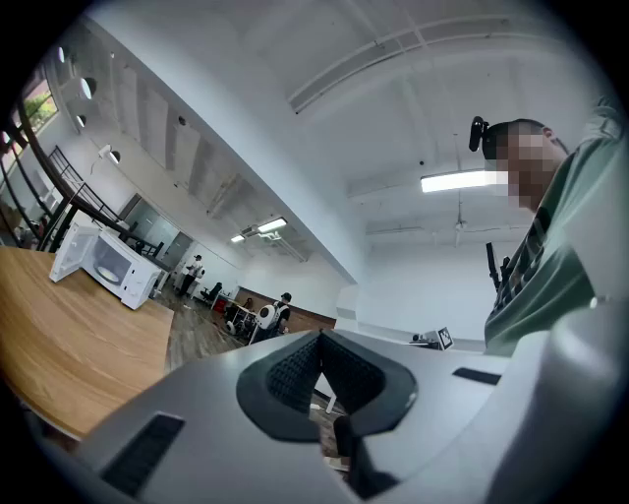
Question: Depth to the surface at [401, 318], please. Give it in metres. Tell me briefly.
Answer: About 2.12 meters.

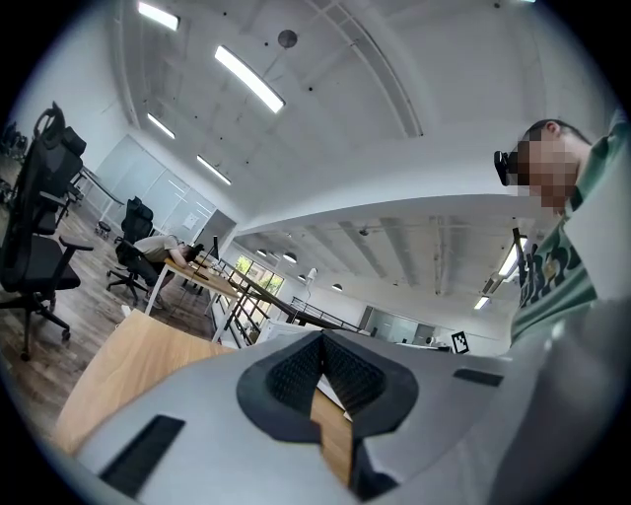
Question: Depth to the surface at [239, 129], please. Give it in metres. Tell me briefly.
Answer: About 2.65 meters.

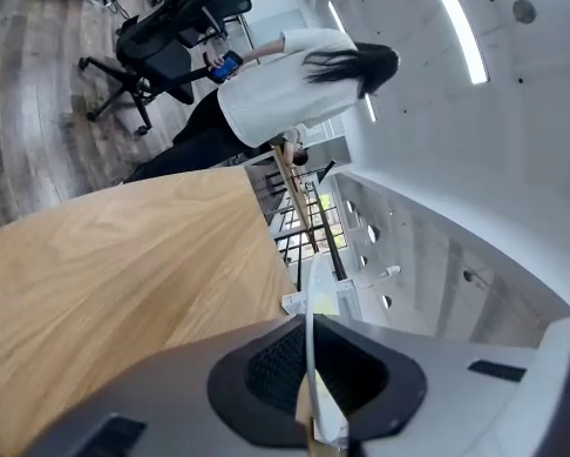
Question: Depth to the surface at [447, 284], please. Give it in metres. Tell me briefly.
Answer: About 3.44 meters.

